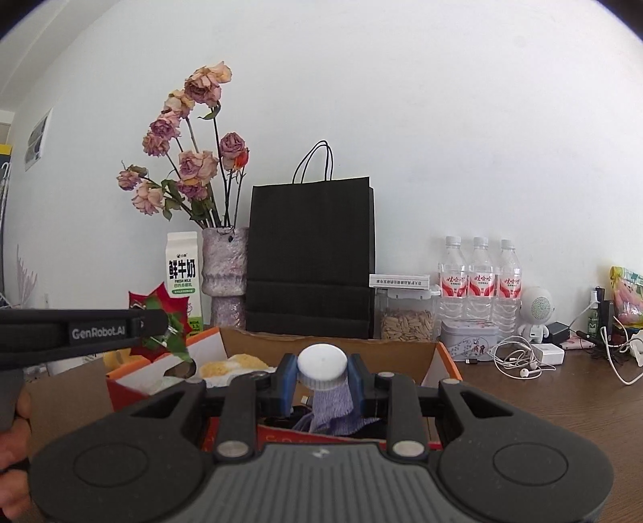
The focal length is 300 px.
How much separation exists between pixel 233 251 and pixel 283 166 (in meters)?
0.245

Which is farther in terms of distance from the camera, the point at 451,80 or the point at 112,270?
the point at 112,270

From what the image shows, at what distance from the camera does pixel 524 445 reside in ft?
0.158

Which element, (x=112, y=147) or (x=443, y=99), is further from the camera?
(x=112, y=147)

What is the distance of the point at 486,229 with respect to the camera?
1.873 ft

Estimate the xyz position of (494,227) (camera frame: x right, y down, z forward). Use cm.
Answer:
(37.6, -13.7, 56.6)

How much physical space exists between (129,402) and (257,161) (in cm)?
63.3

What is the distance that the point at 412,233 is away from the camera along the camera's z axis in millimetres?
616

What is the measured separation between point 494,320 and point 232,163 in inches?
24.06

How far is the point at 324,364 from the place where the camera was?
13.6cm

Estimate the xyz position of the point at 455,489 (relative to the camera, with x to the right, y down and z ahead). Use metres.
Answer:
(0.024, 0.036, 0.041)

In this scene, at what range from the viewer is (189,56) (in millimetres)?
707

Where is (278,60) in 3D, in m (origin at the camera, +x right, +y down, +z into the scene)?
(-0.121, -0.635, 0.641)

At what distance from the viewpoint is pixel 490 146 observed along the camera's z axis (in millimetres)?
543

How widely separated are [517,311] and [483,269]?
12.2 cm

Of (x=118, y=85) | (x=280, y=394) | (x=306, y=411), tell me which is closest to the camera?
(x=280, y=394)

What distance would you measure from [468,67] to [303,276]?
666mm

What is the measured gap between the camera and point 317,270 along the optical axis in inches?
22.22

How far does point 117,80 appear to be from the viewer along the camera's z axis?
0.804 m

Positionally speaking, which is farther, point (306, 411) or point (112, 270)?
point (112, 270)

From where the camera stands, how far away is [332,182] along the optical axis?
0.546m

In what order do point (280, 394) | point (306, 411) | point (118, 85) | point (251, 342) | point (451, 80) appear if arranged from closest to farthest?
point (280, 394)
point (306, 411)
point (251, 342)
point (451, 80)
point (118, 85)

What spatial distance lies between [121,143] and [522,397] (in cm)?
131.4
